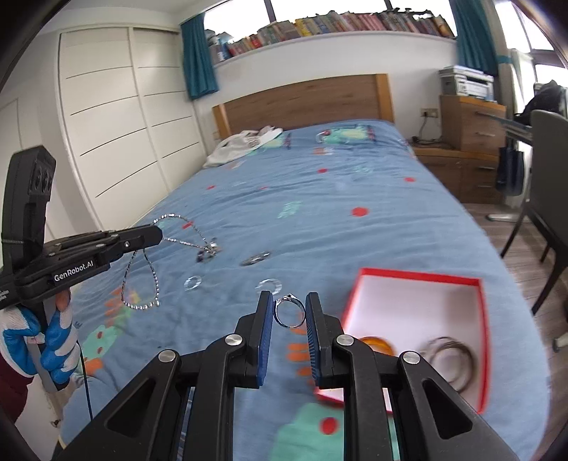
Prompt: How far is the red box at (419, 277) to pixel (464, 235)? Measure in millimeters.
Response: 222 millimeters

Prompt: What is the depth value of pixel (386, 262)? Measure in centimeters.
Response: 37.5 centimeters

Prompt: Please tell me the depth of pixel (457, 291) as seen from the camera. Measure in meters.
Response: 0.266 meters

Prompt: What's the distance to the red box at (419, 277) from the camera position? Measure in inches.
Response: 11.5 inches

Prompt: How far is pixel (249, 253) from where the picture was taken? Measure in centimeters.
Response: 49.0 centimeters

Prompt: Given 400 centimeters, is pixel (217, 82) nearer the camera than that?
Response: yes

